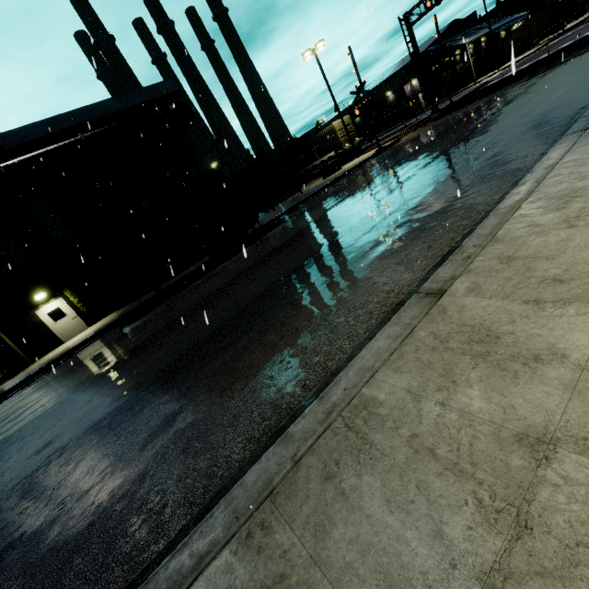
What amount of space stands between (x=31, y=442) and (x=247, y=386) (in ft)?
19.7

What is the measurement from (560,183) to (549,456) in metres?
4.08

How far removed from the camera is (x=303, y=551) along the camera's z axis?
5.61ft

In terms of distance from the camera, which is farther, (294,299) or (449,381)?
(294,299)

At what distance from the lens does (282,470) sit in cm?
223

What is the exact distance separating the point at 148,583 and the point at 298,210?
18489 millimetres

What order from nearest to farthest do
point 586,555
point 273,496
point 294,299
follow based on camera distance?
point 586,555
point 273,496
point 294,299

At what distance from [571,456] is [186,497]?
3.05 m

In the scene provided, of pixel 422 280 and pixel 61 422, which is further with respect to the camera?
pixel 61 422

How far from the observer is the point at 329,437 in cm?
230

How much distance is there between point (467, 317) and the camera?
267 centimetres

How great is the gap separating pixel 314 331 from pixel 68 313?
19494mm

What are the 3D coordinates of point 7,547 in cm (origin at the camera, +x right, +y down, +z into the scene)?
(-353, 311, 363)

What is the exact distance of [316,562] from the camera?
1.63 m

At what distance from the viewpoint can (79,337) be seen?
16672mm

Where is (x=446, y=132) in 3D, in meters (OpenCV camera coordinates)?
(8.15, -8.69, 15.76)

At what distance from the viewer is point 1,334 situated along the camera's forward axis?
16125mm

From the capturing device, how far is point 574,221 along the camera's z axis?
3.10 metres

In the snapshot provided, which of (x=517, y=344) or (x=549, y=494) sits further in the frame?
(x=517, y=344)

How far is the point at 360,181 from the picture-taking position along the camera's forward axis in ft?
52.4

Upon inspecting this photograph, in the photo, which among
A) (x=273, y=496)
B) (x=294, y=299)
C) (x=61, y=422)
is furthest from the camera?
(x=61, y=422)

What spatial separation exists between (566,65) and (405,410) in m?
21.7

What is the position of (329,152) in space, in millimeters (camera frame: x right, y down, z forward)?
(3794, -15631, 32375)
